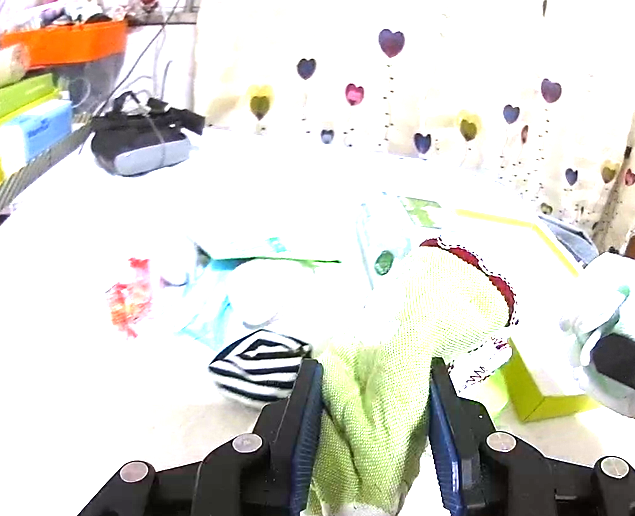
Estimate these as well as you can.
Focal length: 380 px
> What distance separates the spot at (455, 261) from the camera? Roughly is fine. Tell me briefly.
The depth is 12 centimetres.
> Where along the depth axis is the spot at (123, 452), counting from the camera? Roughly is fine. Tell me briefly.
The camera is 19 centimetres from the spot at (123, 452).
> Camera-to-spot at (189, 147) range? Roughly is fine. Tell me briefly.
Roughly 53 centimetres.
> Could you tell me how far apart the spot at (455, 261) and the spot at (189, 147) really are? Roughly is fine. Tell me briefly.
That's roughly 49 centimetres.
